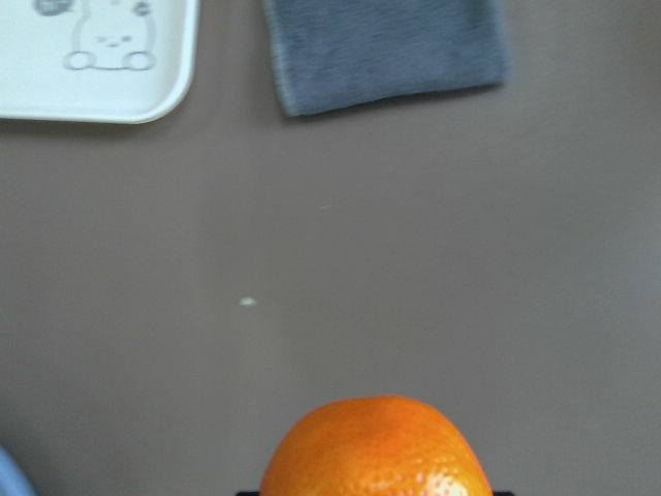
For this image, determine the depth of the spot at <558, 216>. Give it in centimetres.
About 25.0 centimetres.
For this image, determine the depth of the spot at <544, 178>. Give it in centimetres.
About 25.3 centimetres.
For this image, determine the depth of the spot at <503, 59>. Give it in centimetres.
About 25.7 centimetres.
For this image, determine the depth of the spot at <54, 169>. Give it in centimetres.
About 30.6 centimetres.
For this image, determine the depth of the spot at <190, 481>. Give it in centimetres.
About 27.5 centimetres.
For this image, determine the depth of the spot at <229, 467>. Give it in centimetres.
About 27.3 centimetres.
